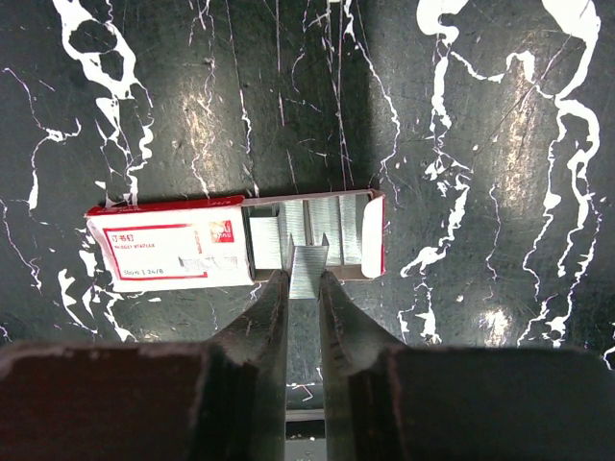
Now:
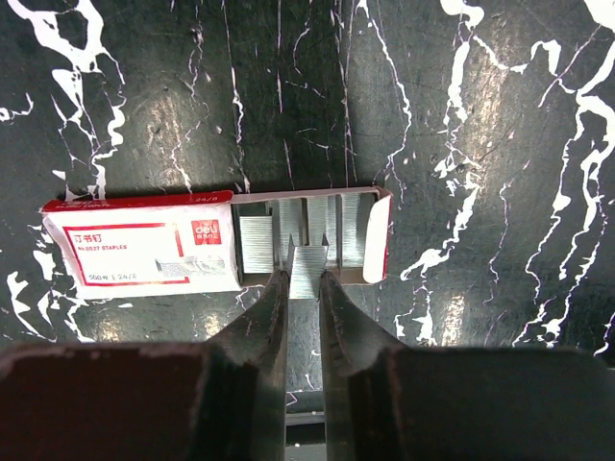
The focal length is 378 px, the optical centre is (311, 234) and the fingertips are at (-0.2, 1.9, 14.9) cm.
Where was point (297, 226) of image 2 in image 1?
[301, 226]
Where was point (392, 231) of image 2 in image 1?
[389, 230]
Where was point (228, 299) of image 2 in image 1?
[243, 293]
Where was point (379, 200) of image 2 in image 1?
[371, 200]
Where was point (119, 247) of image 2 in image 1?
[148, 245]
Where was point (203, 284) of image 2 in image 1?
[219, 279]
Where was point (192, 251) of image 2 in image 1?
[209, 248]
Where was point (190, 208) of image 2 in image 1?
[207, 211]
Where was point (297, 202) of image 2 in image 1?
[300, 204]
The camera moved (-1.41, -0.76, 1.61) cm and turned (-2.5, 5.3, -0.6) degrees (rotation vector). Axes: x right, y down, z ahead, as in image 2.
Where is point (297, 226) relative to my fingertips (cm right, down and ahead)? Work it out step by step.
Match in image 1: (301, 226)
Lens distortion: small
Corrected for the turn = (301, 226) rotated by (2.5, -5.3, 0.6) degrees = (266, 209)
Disparity in x = 266 − 297 = -31 px
Pixels from centre = 266 − 311 = -45 px
Depth = (focal length × move right − pixels from centre × move ahead) ÷ disparity = (378 × (-1.41) − (-45) × 1.61) ÷ (-31) = (-532.98 − (-72.45)) ÷ (-31) = -460.53 ÷ (-31) = 14.9 cm
Right of the camera = (x − centre x) × depth ÷ focal length = (297 − 311) × 14.9 ÷ 378 = -0.6 cm
Down from the camera = (y − centre y) × depth ÷ focal length = (226 − 234) × 14.9 ÷ 378 = -0.3 cm
Offset = (right, down, depth) − fingertips = (-0.6, -0.3, 14.9) − (-0.2, 1.9, 14.9) = (-0.4, -2.2, 0.0) cm
Is that point where the fingertips would close? no
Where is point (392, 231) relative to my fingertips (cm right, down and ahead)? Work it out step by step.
Match in image 1: (389, 230)
Lens distortion: small
Corrected for the turn = (389, 230) rotated by (2.5, -5.3, 0.6) degrees = (353, 214)
Disparity in x = 353 − 392 = -39 px
Pixels from centre = 353 − 311 = 42 px
Depth = (focal length × move right − pixels from centre × move ahead) ÷ disparity = (378 × (-1.41) − 42 × 1.61) ÷ (-39) = (-532.98 − 67.62) ÷ (-39) = -600.6 ÷ (-39) = 15.4 cm
Right of the camera = (x − centre x) × depth ÷ focal length = (392 − 311) × 15.4 ÷ 378 = 3.3 cm
Down from the camera = (y − centre y) × depth ÷ focal length = (231 − 234) × 15.4 ÷ 378 = -0.1 cm
Offset = (right, down, depth) − fingertips = (3.3, -0.1, 15.4) − (-0.2, 1.9, 14.9) = (3.5, -2.0, 0.5) cm
Is that point where the fingertips would close? no
